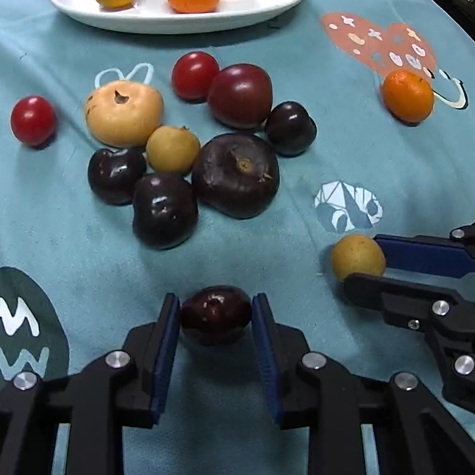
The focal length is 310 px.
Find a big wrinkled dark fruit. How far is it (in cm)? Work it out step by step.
Pixel: (236, 175)
Endpoints: (198, 155), (276, 193)
Apparent span = sqrt((276 - 198)^2 + (193 - 155)^2) = 87 px
Physical span ≈ 4.3 cm
Distance from the camera = focal length * physical span / apparent span = 310 * 4.3 / 87 = 15.3 cm
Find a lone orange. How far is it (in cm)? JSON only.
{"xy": [407, 97], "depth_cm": 18.3}
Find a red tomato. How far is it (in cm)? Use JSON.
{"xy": [195, 75], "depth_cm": 17.3}
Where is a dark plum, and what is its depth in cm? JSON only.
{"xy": [216, 315], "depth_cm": 11.9}
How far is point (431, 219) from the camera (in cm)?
17.3
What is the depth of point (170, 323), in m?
0.099
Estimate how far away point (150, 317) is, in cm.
13.8
